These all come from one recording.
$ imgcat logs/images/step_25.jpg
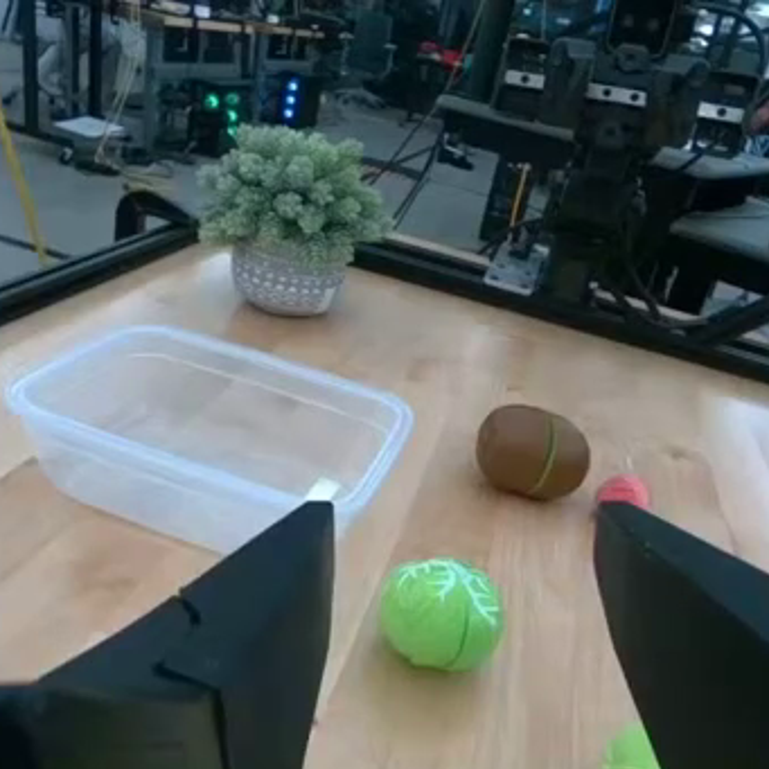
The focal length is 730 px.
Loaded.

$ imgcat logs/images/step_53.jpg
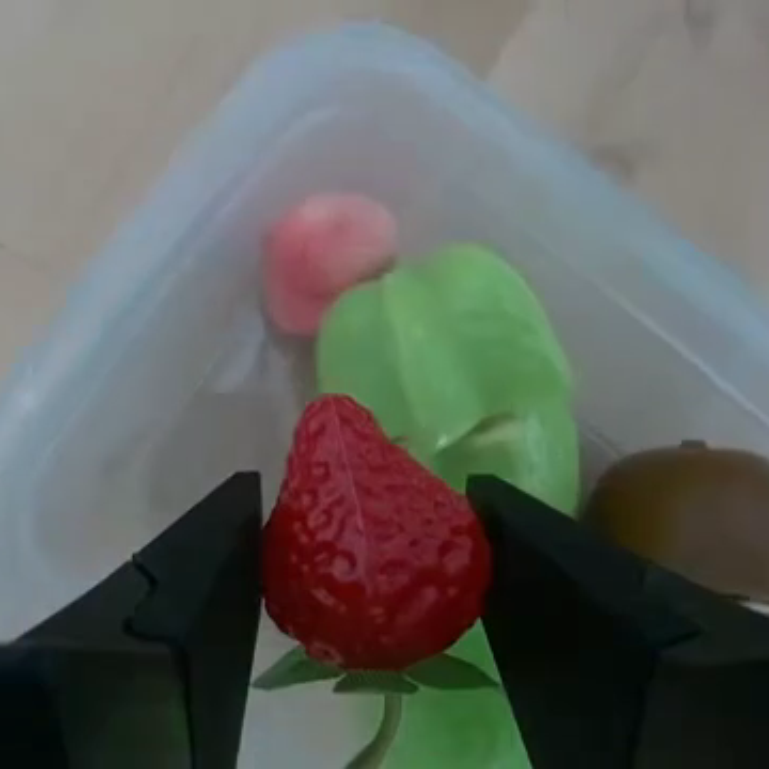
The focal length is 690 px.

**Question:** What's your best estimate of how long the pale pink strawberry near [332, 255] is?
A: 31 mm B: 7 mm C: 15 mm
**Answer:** A

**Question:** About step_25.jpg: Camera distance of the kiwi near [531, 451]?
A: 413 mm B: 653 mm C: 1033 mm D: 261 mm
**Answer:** A

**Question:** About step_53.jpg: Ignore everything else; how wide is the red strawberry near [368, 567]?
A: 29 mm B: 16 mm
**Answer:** A

